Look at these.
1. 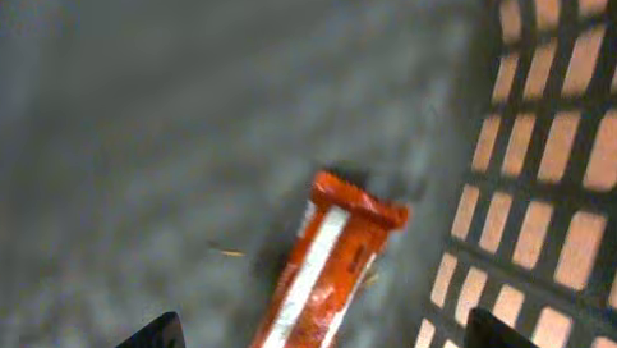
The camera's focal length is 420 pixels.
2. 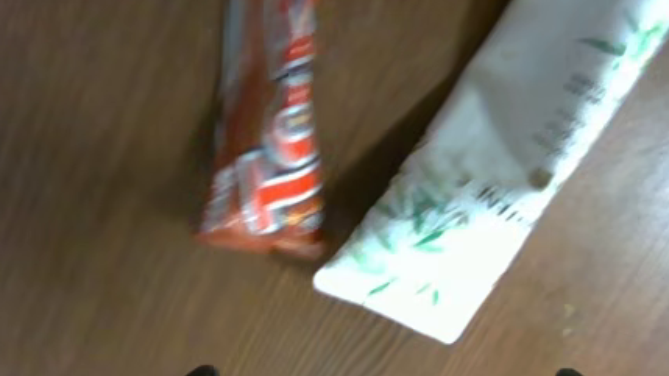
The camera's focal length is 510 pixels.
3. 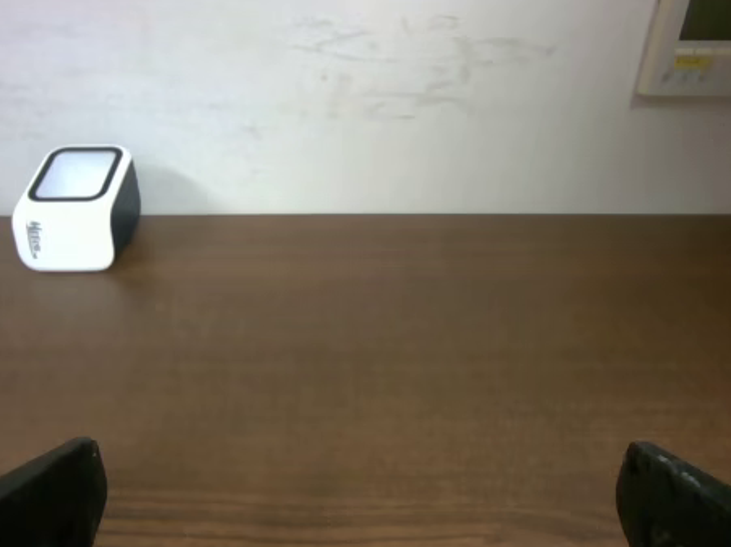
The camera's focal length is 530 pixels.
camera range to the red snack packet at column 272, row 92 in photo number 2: 19.9 cm
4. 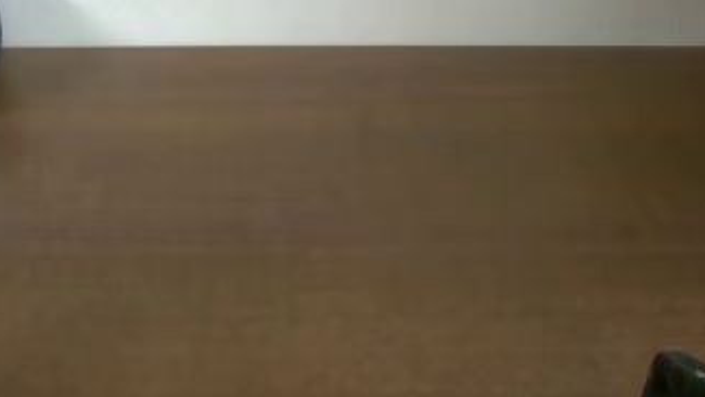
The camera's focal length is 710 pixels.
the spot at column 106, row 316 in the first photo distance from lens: 21.6 cm
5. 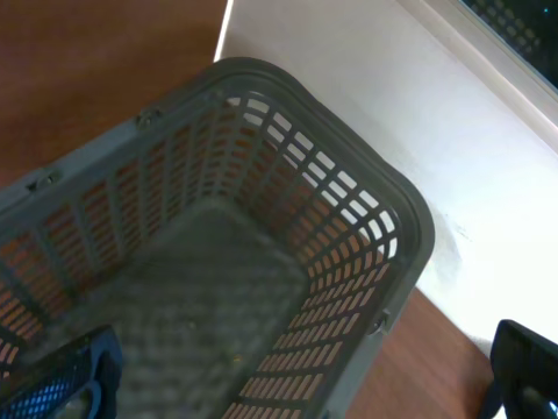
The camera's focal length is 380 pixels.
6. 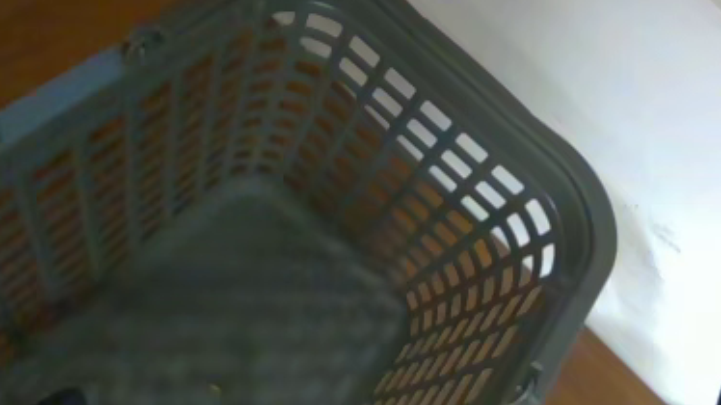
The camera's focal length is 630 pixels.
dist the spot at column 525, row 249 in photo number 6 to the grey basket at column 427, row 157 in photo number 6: 10.2 cm
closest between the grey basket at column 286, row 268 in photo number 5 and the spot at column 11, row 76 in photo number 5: The spot at column 11, row 76 in photo number 5
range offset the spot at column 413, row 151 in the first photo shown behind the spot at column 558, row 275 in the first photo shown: 8.3 cm
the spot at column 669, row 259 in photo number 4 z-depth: 40.3 cm
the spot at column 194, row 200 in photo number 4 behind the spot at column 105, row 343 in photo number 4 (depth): 9.8 cm
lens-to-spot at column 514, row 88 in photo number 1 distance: 19.1 cm
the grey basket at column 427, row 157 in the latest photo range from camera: 47.9 cm
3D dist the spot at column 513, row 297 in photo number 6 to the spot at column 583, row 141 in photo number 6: 21.7 cm
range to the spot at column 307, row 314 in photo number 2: 23.0 cm
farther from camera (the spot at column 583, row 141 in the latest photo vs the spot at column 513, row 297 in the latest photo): The spot at column 583, row 141 in the latest photo
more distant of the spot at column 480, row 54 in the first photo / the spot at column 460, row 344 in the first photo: The spot at column 480, row 54 in the first photo
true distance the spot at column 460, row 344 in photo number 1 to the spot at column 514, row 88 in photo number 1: 12.1 cm
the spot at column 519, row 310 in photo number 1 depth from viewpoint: 15.7 cm
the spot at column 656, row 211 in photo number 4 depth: 44.0 cm
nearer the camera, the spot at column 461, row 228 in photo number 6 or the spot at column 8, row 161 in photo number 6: The spot at column 8, row 161 in photo number 6
